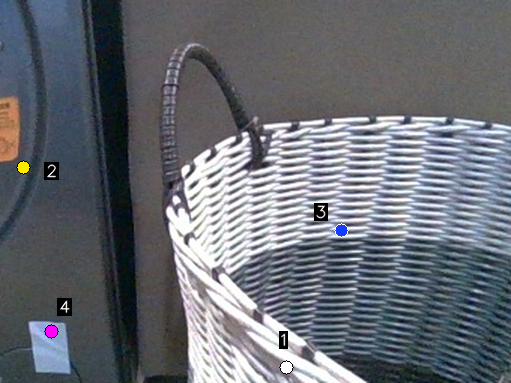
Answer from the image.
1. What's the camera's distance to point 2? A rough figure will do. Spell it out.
Nineteen inches
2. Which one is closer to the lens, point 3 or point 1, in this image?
Point 1
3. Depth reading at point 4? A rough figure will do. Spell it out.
Twenty-two inches
